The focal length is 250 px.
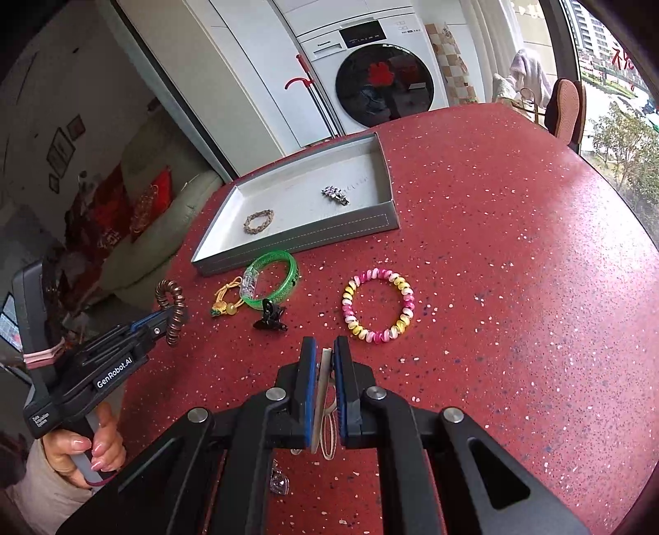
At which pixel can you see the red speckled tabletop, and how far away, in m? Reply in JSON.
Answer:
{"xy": [514, 255], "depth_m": 0.179}

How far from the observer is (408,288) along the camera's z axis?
0.203m

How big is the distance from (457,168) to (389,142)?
15.8 centimetres

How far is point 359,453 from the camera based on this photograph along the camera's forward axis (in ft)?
0.482

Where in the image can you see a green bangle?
[273,275]

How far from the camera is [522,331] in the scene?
143mm

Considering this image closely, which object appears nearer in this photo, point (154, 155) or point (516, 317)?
point (516, 317)

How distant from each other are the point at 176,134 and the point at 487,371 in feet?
5.774

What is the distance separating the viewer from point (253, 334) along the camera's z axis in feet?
0.836

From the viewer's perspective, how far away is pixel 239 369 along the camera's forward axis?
0.771 ft

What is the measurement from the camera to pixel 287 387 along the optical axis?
79mm

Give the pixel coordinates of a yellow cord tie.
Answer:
[225, 300]

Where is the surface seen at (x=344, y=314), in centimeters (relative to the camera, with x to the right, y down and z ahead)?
(1.8, 2.9, 21.5)

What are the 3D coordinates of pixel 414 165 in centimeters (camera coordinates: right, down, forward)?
(13.2, -16.5, 31.8)

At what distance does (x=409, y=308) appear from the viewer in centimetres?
19.4

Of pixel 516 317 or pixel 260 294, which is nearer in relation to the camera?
pixel 516 317

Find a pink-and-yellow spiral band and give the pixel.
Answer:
(378, 304)

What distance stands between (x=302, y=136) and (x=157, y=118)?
1015 mm

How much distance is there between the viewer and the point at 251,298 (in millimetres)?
284

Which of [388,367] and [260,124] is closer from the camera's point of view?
[388,367]

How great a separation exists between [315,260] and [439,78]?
1298 millimetres
